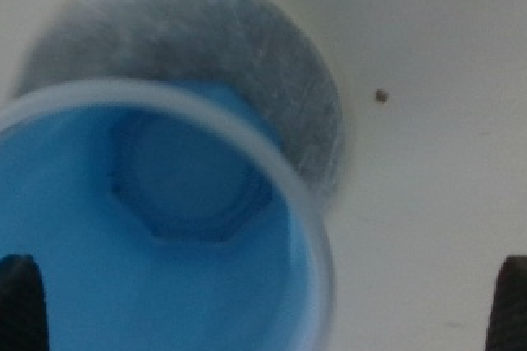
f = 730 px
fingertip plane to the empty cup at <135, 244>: 74 millimeters
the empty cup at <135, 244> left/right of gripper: Left
